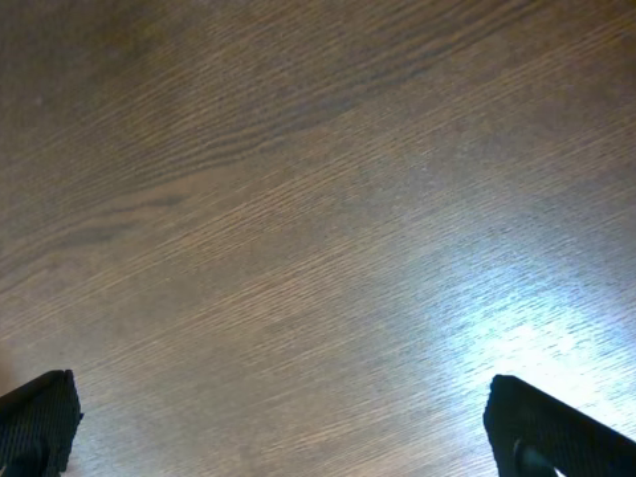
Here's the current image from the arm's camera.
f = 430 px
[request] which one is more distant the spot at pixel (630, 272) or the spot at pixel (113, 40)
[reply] spot at pixel (630, 272)
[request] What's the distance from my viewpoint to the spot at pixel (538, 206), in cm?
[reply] 27.5
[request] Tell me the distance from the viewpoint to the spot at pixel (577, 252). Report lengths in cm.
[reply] 28.2
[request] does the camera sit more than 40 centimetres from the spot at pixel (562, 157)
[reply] no
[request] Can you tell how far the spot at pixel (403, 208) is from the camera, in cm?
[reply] 27.3
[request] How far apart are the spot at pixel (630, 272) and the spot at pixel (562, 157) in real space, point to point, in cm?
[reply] 8.6
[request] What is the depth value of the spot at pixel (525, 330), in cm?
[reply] 29.0
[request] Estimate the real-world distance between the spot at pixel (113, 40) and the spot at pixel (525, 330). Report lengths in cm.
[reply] 31.6
